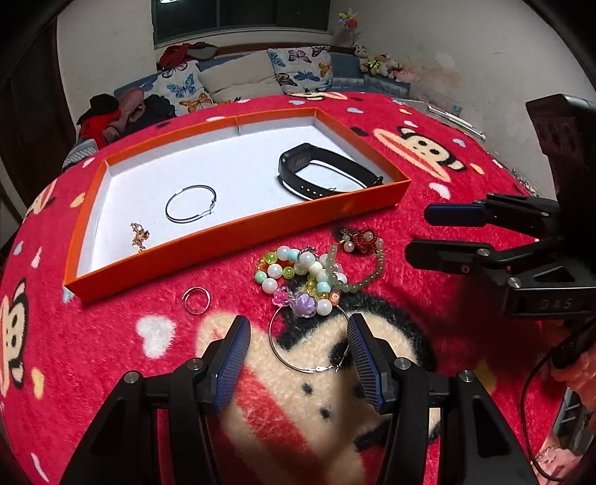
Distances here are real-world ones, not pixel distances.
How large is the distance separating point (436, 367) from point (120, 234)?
0.270 metres

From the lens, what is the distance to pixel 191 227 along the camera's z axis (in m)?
0.170

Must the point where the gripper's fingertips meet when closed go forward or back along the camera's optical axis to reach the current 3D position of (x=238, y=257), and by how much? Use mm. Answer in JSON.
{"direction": "forward", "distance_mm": 27}

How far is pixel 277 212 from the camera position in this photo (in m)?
0.144

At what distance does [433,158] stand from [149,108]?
1.472 metres

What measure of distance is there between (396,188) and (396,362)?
0.500ft

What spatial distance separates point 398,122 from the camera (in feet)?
1.157

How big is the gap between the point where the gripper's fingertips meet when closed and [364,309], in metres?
0.043

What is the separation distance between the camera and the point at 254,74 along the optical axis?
1.274 meters

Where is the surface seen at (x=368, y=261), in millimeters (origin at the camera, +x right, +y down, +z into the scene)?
(51, 2, 163)

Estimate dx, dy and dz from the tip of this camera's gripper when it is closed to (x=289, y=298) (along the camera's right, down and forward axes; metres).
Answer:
(-0.005, -0.011, 0.005)

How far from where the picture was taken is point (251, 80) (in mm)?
1290

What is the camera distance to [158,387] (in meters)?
0.064

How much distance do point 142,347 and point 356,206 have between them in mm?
189

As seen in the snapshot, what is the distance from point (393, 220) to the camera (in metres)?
0.196

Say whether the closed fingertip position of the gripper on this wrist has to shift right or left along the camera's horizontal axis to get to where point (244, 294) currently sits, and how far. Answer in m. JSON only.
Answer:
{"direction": "left", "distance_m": 0.034}

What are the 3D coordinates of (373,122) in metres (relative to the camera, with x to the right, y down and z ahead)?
(0.132, -0.241, 0.336)

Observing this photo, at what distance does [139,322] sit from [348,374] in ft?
0.449

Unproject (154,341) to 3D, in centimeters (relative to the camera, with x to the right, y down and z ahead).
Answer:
(-9.1, 5.2, 11.7)

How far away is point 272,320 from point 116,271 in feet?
0.361

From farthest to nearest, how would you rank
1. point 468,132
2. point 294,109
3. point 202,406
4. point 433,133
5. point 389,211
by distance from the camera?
point 468,132
point 433,133
point 294,109
point 389,211
point 202,406

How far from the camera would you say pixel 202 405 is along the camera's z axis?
0.199 feet

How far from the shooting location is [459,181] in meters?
0.255

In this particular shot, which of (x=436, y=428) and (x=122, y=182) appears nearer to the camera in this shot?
(x=436, y=428)

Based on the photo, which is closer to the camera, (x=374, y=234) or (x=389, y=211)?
(x=374, y=234)

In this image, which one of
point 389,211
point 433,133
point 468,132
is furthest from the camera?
point 468,132

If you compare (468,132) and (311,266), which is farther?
(468,132)
